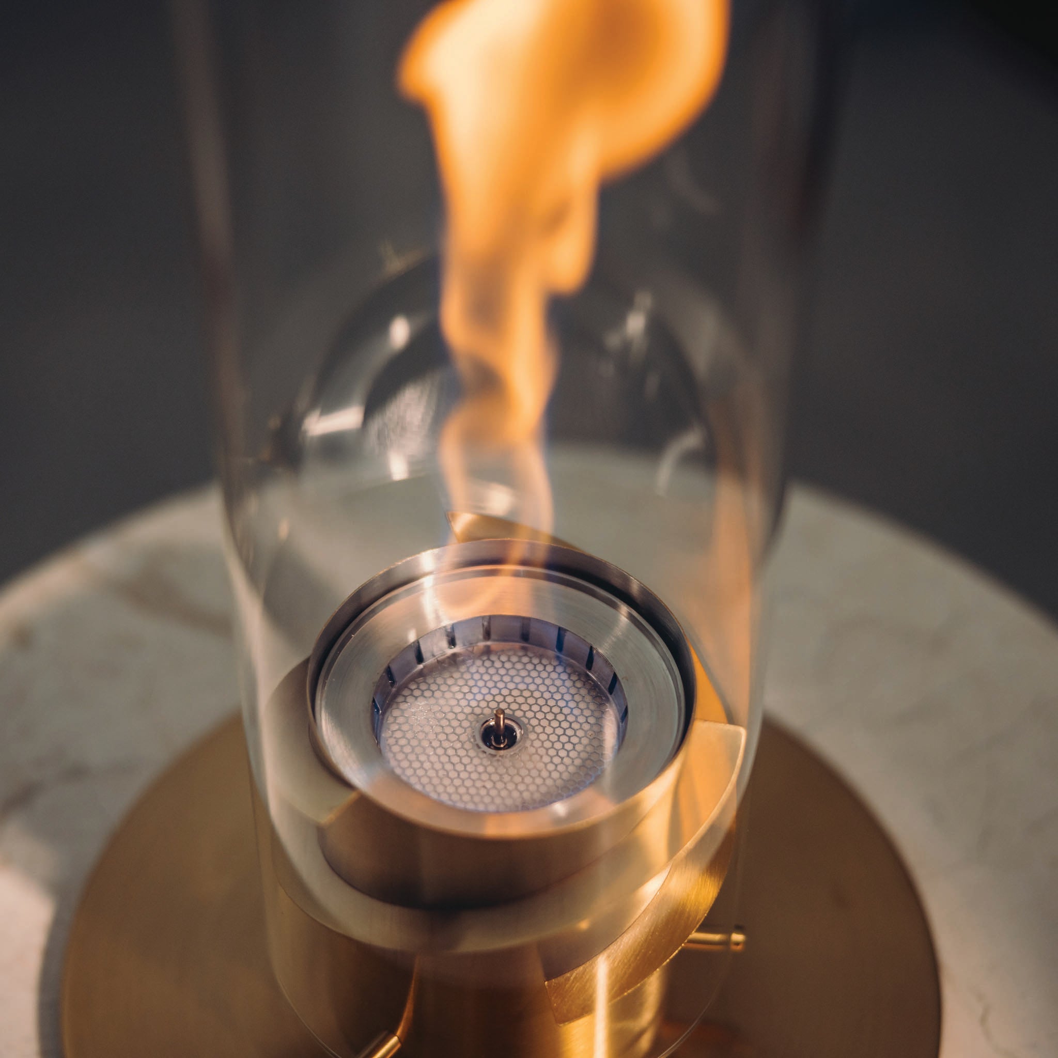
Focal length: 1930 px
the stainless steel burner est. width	50mm
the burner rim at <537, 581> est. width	78mm
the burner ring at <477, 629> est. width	77mm
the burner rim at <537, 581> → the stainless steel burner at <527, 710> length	29mm
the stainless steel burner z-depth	393mm
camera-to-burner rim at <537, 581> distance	407mm
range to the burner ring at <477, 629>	405mm
